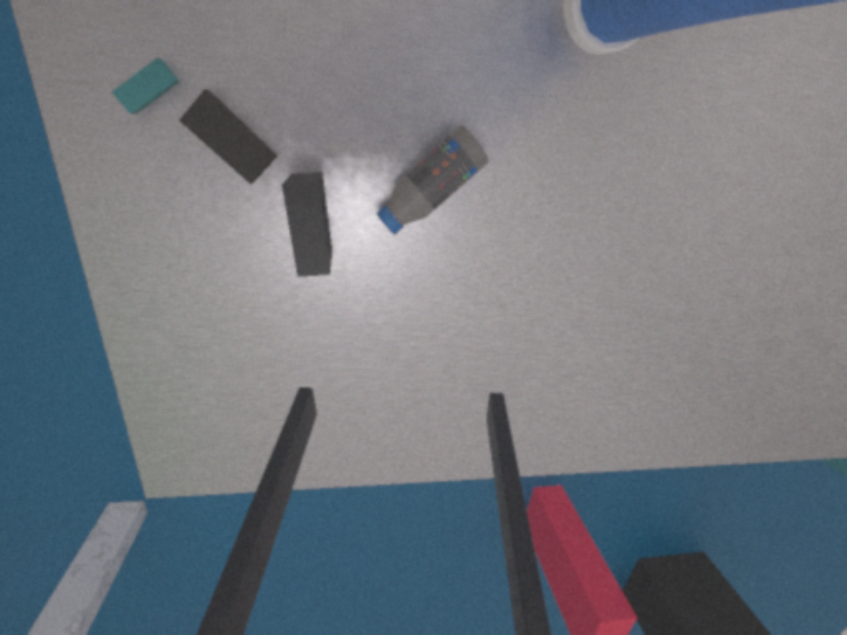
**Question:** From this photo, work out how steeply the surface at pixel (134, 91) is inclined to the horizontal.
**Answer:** 0 deg

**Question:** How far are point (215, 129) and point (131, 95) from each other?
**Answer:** 7.1 cm

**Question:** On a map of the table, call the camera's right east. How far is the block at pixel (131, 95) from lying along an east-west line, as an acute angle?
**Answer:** 31 deg

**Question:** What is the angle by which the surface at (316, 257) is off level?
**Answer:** 0 deg

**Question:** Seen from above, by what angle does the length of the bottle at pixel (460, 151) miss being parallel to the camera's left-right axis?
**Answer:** 40 deg

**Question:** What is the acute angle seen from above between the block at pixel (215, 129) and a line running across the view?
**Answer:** 48 deg

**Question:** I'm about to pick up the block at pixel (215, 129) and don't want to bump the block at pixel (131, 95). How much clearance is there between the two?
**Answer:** 2.1 cm

